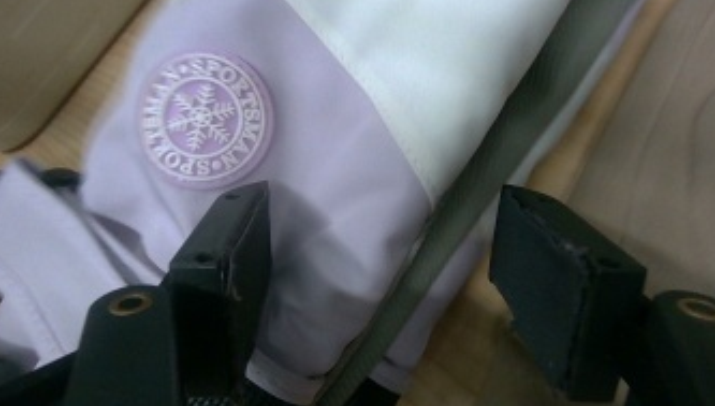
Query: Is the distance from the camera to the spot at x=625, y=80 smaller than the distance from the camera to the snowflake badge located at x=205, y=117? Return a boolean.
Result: False
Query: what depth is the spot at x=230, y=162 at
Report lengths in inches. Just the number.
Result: 4.1
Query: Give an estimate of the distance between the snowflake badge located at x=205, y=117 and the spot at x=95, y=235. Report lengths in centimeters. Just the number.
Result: 4.4
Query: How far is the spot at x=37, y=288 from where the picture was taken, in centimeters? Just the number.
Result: 11.8
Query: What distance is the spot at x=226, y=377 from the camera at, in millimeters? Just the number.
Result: 73
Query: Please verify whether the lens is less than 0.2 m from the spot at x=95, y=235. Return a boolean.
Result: True
